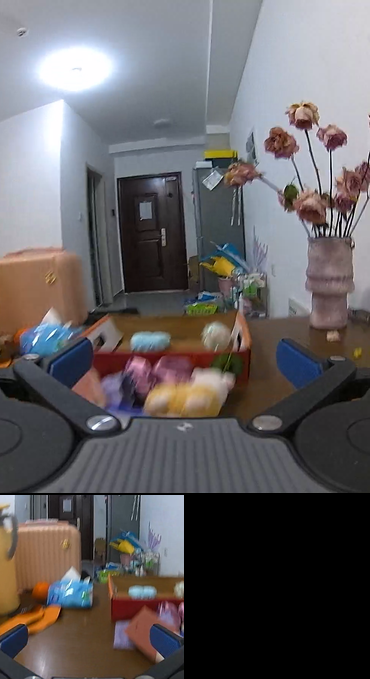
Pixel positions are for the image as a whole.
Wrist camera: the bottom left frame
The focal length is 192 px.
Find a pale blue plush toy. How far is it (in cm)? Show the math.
Location: (142, 591)
Opposite edges: (127, 591), (156, 593)
Span in the image = sqrt((156 - 127)^2 + (593 - 591)^2) = 29 px
Real span: about 9.7 cm
Depth = focal length * real span / span in the image = 192 * 9.7 / 29 = 64.2 cm
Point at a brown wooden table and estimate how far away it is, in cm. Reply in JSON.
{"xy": [80, 638], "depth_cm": 41.7}
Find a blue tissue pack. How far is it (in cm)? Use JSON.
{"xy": [71, 593], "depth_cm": 55.5}
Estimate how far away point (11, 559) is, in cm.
50.7
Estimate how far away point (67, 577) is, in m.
0.587
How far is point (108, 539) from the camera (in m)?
3.226
